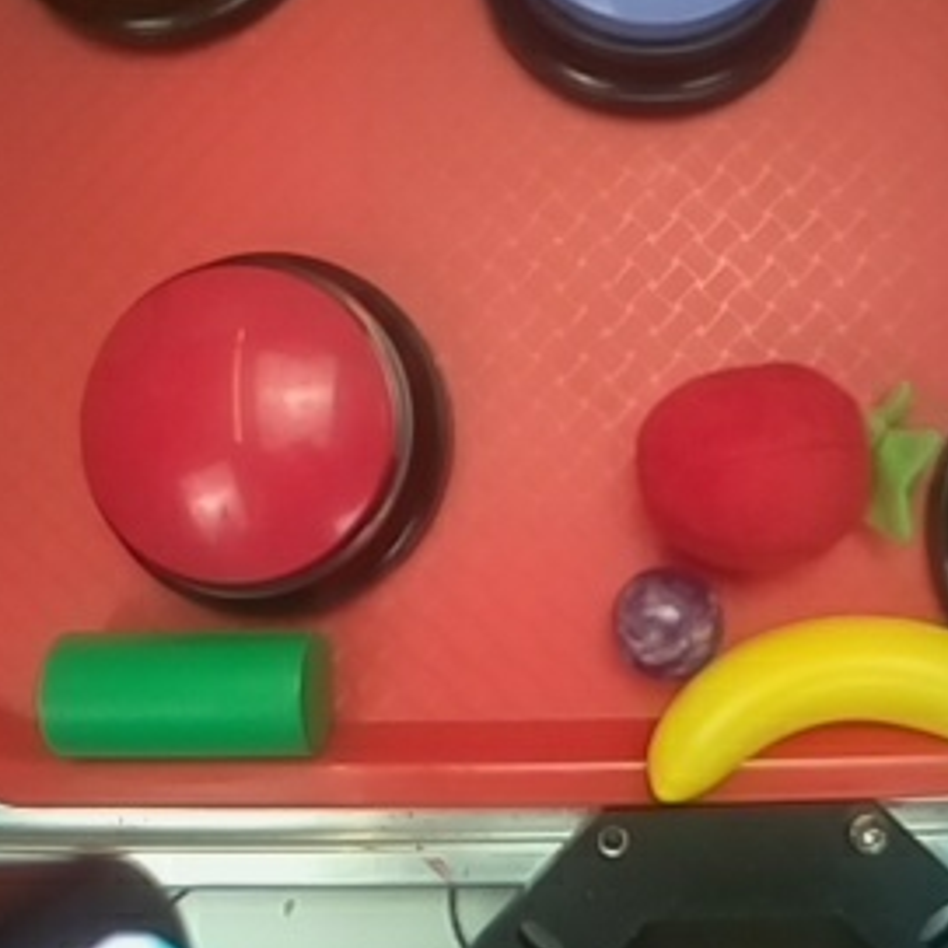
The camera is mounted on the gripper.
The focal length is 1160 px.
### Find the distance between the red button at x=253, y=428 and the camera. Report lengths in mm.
I'd estimate 241 mm.

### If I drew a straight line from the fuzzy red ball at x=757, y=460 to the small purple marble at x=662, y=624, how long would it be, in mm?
It comes to 43 mm.

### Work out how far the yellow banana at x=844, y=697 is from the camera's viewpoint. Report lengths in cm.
It's roughly 25.5 cm from the lens.

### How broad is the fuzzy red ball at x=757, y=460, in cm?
Roughly 5.0 cm.

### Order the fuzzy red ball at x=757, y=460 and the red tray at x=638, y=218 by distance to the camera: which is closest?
Should be the fuzzy red ball.

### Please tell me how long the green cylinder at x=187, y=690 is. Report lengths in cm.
around 6.3 cm

